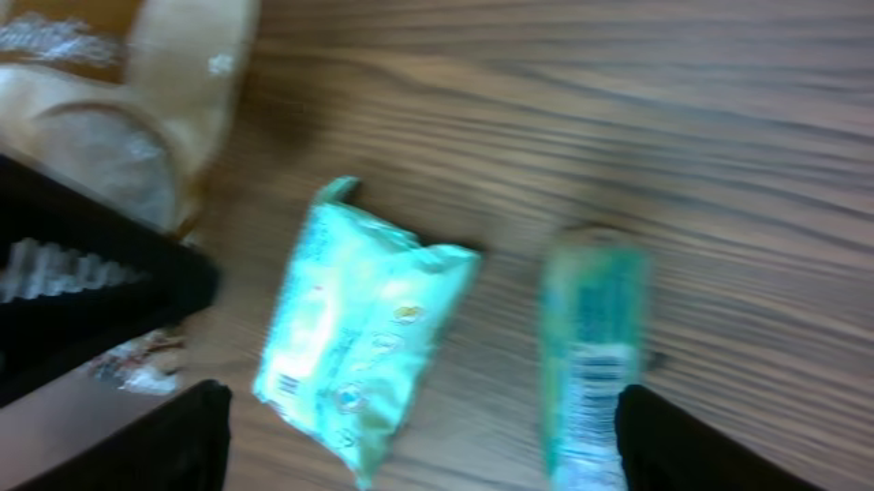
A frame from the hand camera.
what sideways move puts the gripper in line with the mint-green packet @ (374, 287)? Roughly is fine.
2 cm left to line up with the mint-green packet @ (374, 287).
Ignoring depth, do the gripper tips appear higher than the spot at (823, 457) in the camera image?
Yes.
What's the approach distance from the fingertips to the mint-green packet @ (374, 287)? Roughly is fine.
Roughly 7 cm.
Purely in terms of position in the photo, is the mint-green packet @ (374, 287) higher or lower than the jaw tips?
In the photo, the mint-green packet @ (374, 287) appears higher than the jaw tips.
